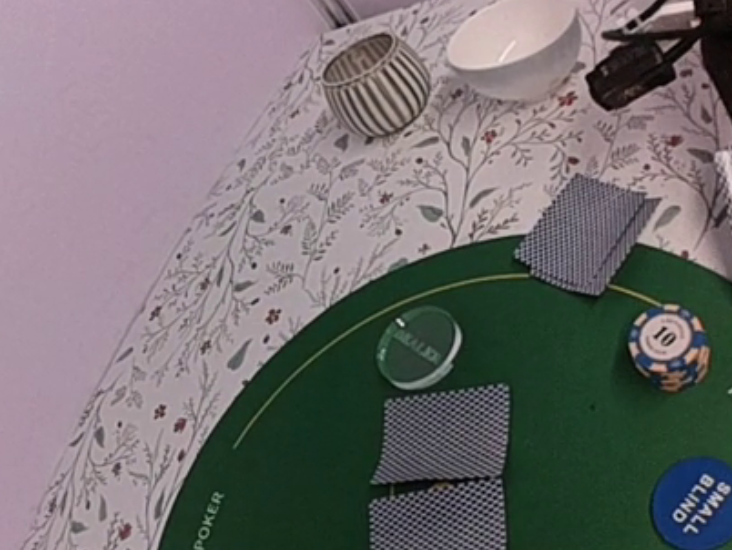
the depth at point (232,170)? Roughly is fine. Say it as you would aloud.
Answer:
Seven hundred sixty millimetres
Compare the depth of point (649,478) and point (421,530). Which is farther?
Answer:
Point (421,530)
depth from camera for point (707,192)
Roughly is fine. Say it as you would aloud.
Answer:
Three hundred sixty-four millimetres
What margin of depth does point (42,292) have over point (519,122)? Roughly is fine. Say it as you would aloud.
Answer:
Eighty-two millimetres
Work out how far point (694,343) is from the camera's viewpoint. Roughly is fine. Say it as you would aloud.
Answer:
Two hundred eighty-three millimetres
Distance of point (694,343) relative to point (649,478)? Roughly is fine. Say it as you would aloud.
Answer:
Seventy-two millimetres
